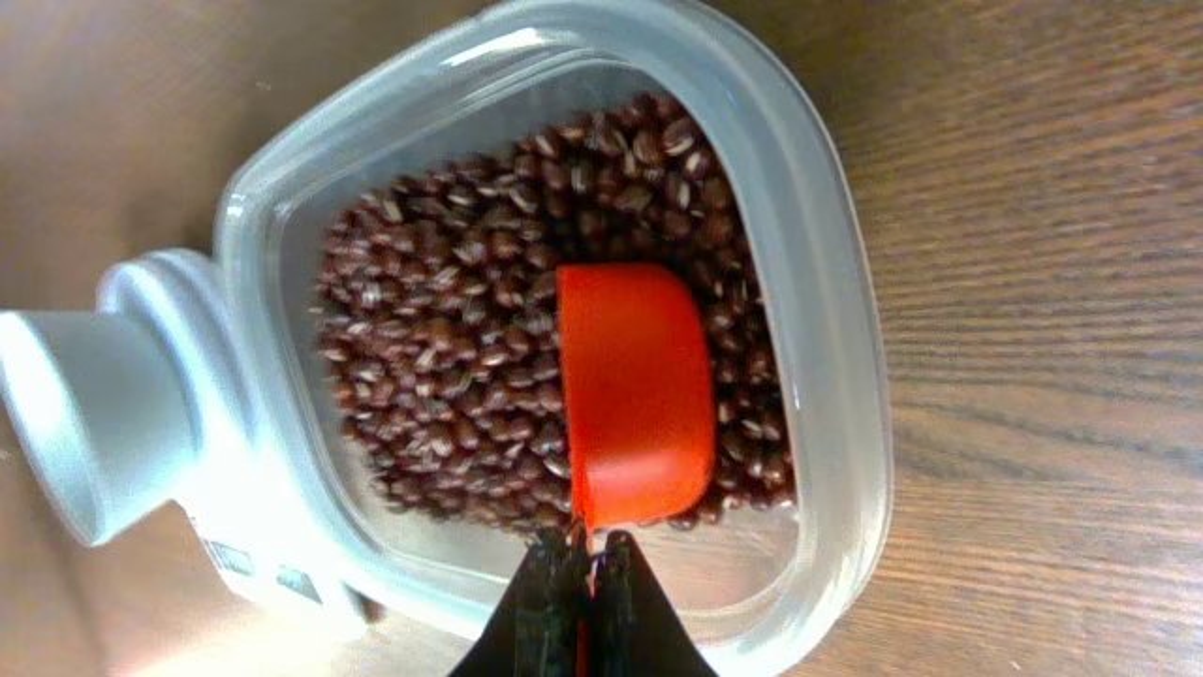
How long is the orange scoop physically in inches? 1.9
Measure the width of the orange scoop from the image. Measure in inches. 1.1
